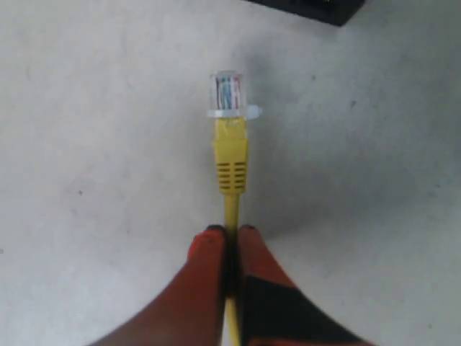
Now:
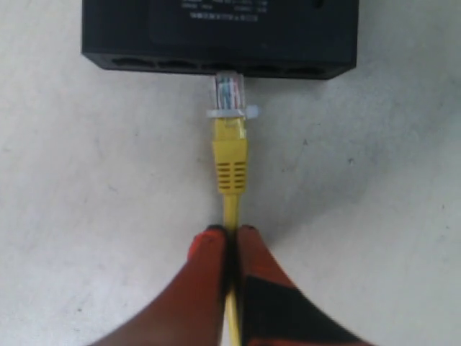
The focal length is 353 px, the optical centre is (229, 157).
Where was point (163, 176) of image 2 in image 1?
[176, 84]
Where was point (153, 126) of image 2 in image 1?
[176, 37]
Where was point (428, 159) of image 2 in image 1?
[427, 114]
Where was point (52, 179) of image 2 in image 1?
[79, 67]
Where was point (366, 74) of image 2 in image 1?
[381, 24]
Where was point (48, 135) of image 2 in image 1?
[83, 27]
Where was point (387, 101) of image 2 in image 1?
[397, 52]
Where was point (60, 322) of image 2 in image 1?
[59, 197]
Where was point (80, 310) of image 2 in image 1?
[79, 190]
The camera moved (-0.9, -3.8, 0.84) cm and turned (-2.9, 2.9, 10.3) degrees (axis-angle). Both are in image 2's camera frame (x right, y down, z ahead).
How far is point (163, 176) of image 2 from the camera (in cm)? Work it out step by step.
In image 1: (176, 84)
Lens distortion: small
Without the rotation = (176, 84) rotated by (2.9, -2.9, -10.3) degrees = (143, 77)
Parallax in y = 77 - 176 = -99 px
Pixels from centre = 77 - 157 = -80 px
Depth = (focal length × move down - pixels from centre × move ahead) / parallax = (353 × (-3.8) - (-80) × 0.84) / (-99) = (-1341.4 - (-67.2)) / (-99) = -1274.2 / (-99) = 12.9 cm
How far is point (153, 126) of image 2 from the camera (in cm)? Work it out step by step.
In image 1: (176, 37)
Lens distortion: small
Without the rotation = (176, 37) rotated by (2.9, -2.9, -10.3) degrees = (134, 29)
Parallax in y = 29 - 126 = -97 px
Pixels from centre = 29 - 157 = -128 px
Depth = (focal length × move down - pixels from centre × move ahead) / parallax = (353 × (-3.8) - (-128) × 0.84) / (-97) = (-1341.4 - (-107.52)) / (-97) = -1233.88 / (-97) = 12.7 cm
